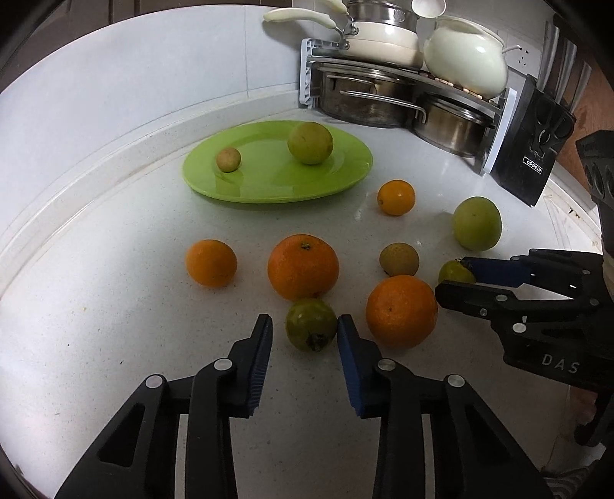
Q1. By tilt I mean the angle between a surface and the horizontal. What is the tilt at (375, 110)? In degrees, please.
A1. about 79 deg

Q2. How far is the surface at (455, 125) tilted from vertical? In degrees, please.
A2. about 7 deg

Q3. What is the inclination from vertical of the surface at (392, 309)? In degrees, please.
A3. about 54 deg

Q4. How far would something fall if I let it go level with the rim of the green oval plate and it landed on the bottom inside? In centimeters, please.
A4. about 1.5 cm

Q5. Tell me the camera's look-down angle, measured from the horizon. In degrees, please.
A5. about 48 deg

